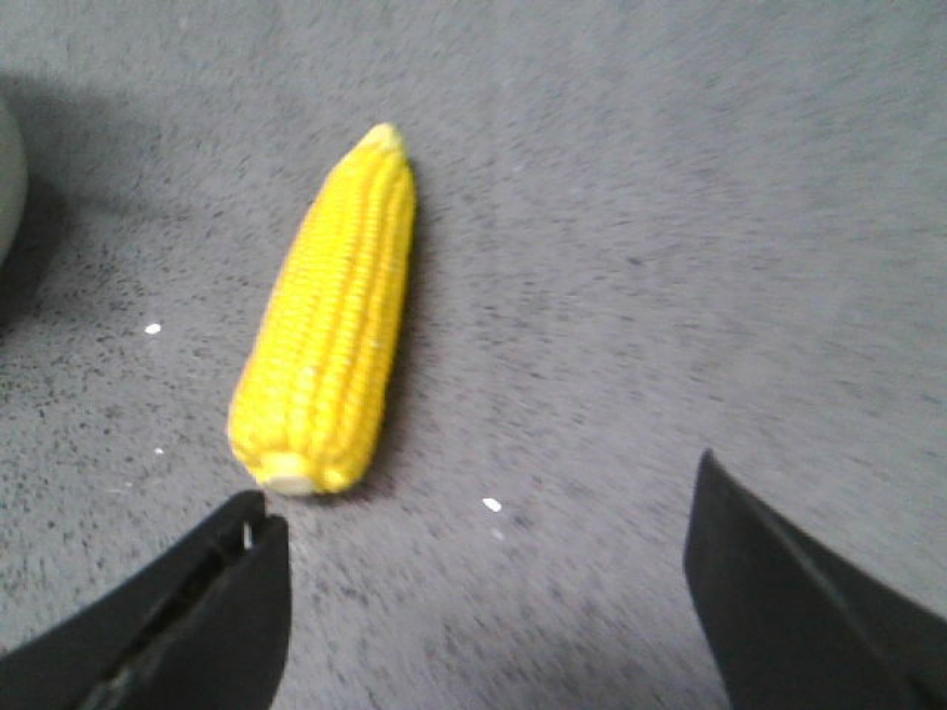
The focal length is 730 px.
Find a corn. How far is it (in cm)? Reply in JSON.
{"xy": [307, 407], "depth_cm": 23.7}
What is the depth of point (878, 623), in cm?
7.3
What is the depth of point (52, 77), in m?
0.418
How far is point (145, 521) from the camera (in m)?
0.264
